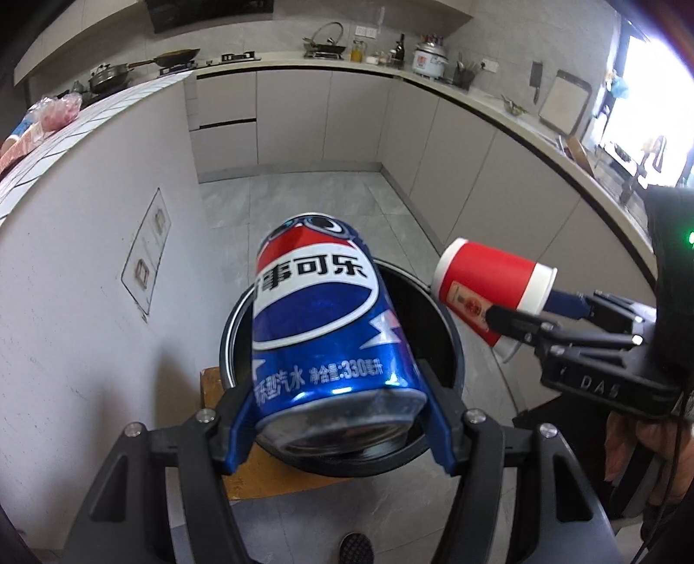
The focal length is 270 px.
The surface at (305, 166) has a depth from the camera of 164.8 cm.
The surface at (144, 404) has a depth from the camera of 21.4 cm.
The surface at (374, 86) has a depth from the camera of 123.6 cm.
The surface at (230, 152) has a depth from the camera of 141.4 cm.
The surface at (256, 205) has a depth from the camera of 141.8 cm.
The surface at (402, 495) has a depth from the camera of 66.8 cm.
